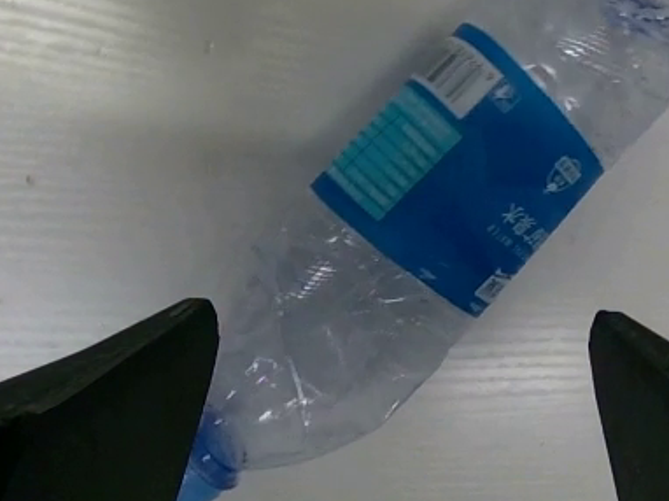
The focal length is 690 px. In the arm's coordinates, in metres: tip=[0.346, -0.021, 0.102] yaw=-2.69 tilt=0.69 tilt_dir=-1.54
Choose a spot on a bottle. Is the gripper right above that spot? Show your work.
Bottle: at (573, 48)
Spot straight below the gripper: (348, 257)
Offset right in the picture ≈ 0.062 m
Offset up in the picture ≈ 0.058 m
Picture right, in the arm's axes = (cos(yaw), sin(yaw)) = (cos(-2.69), sin(-2.69)) = (-0.900, -0.436)
Picture up, in the arm's axes = (-sin(yaw), cos(yaw)) = (0.436, -0.900)
Move = offset right × picture right + offset up × picture up = 0.062 × (-0.900, -0.436) + 0.058 × (0.436, -0.900) = (-0.031, -0.079) m
New position = tip + move = (0.346, -0.021) + (-0.031, -0.079) = (0.315, -0.100) m
Length of the move = √((-0.031)² + (-0.079)²) = 0.085 m
Lined up (within 0.02 m)? 0.085 ≥ 0.02, so no
